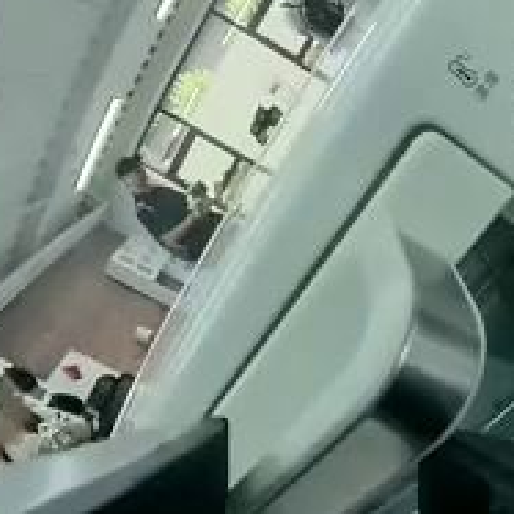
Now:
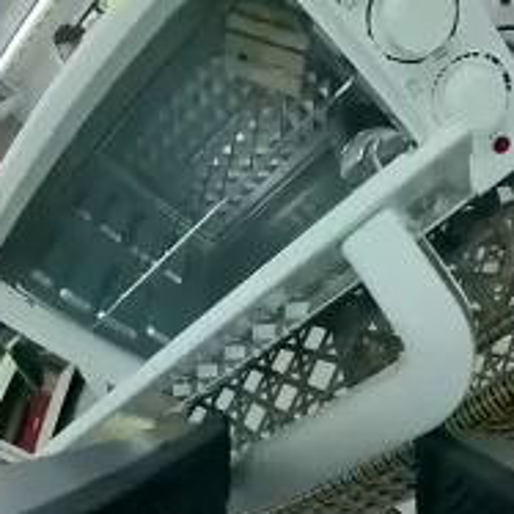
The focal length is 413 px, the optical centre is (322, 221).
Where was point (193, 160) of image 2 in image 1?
hidden
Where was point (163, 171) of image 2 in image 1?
hidden
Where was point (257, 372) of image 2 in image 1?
out of view
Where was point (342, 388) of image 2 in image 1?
out of view
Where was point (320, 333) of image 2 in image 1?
out of view
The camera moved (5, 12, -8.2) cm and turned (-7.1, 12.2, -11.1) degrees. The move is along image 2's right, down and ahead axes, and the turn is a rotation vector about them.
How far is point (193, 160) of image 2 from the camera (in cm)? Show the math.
Same point in image 1: hidden, so can't triangulate
Estimated depth ~ 50.9 cm
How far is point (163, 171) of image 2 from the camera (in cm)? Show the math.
Same point in image 1: hidden, so can't triangulate
Estimated depth ~ 51.3 cm
